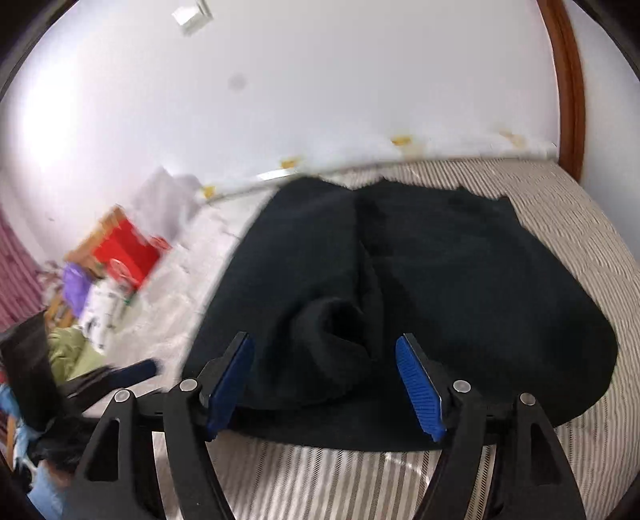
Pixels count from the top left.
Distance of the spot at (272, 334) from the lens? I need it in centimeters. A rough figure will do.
18
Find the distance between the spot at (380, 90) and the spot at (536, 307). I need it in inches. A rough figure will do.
18
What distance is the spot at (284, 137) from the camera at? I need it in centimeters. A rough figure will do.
49
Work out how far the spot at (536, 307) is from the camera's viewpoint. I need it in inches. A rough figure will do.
6
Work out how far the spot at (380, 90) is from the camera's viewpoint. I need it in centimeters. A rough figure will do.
38
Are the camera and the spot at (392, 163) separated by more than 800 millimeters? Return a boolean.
False
